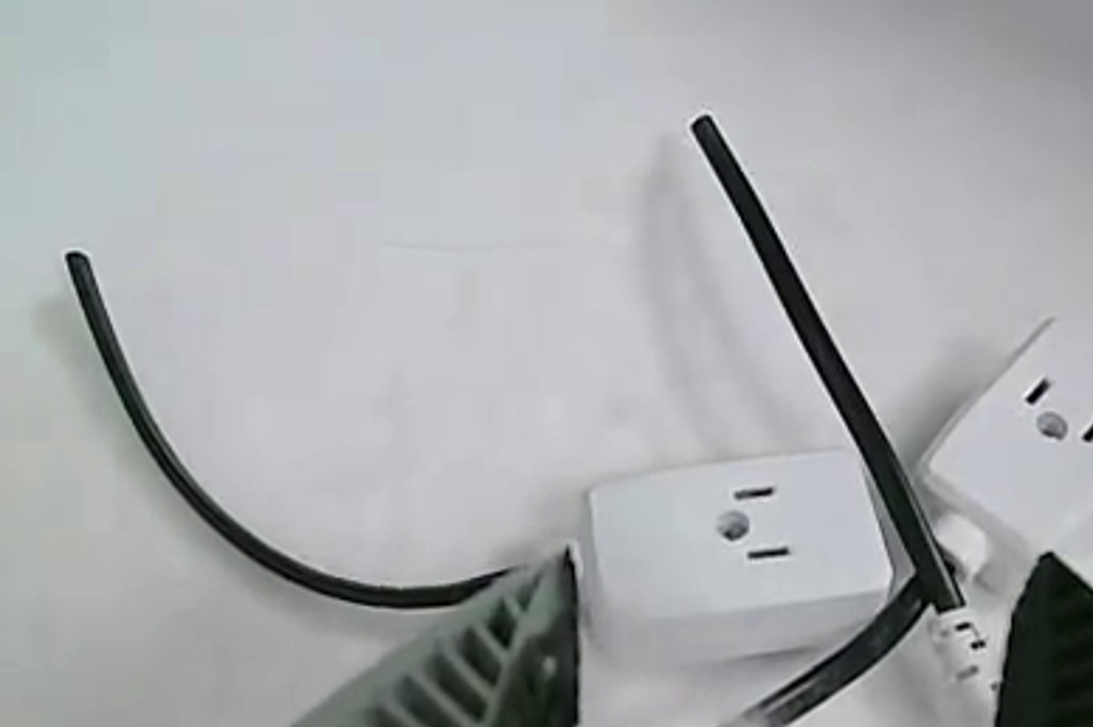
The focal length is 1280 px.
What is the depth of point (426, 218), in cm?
25.1
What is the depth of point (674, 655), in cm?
19.0
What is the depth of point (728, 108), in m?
0.28
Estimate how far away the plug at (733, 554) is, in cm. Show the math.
Actual size ≈ 3.0 cm
Edges: (722, 463), (746, 656)
Apparent size = sqrt((746 - 722)^2 + (656 - 463)^2) = 194 px
Distance from the camera = focal length * actual size / apparent size = 1280 * 3.0 / 194 = 19.8 cm
